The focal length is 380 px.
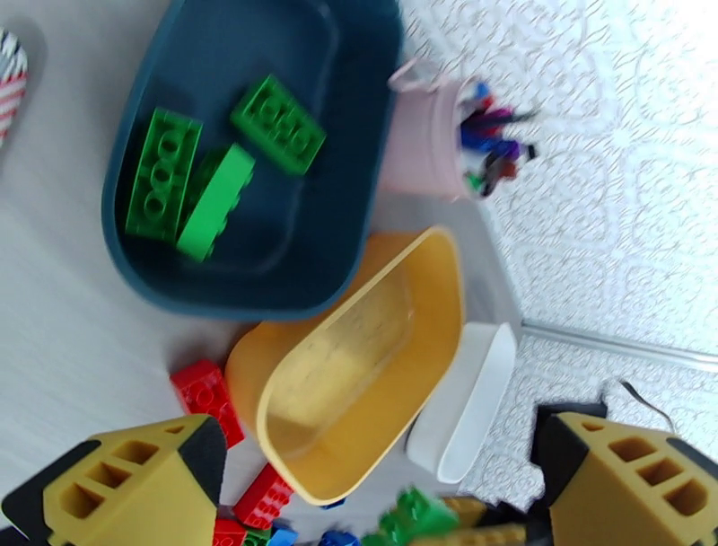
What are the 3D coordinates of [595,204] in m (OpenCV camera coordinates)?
(0.315, -0.084, 0.456)

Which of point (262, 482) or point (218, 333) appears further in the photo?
point (262, 482)

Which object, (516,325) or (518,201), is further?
(516,325)

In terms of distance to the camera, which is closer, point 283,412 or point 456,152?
point 456,152

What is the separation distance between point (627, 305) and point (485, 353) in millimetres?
388

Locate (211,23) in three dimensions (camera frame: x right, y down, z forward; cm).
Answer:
(-10.4, -15.5, 18.8)

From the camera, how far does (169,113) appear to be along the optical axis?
167 mm

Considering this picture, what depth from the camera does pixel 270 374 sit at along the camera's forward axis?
7.87 inches

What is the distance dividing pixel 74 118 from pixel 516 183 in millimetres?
518

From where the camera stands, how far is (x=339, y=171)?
25.6cm

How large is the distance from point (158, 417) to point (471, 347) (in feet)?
1.341

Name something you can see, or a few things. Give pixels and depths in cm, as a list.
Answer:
- yellow tray (359,359): 36.3 cm
- dark teal tray (269,224): 25.6 cm

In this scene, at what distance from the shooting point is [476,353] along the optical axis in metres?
0.490

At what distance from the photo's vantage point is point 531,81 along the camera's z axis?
1.138ft

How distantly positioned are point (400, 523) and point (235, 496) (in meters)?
0.181

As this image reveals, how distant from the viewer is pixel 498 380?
593 mm

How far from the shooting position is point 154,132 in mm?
165

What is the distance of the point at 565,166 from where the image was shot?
42.9 cm
